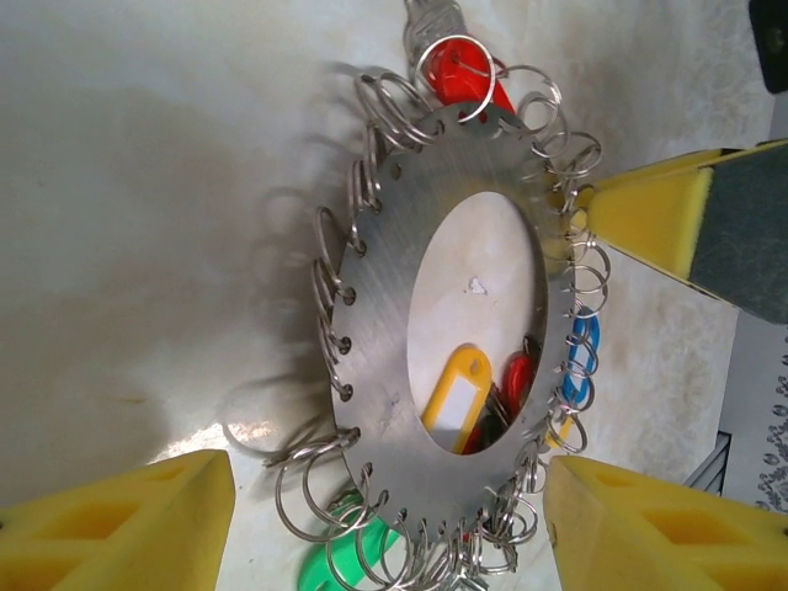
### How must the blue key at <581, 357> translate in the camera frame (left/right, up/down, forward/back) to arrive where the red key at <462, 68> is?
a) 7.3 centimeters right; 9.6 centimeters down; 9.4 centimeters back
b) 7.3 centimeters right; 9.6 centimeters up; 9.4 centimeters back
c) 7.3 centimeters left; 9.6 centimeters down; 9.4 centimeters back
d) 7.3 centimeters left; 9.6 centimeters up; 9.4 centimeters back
d

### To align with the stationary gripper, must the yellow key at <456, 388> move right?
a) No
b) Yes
a

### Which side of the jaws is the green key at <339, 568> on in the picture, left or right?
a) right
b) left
b

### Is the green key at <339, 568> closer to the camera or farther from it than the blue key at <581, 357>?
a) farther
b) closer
b

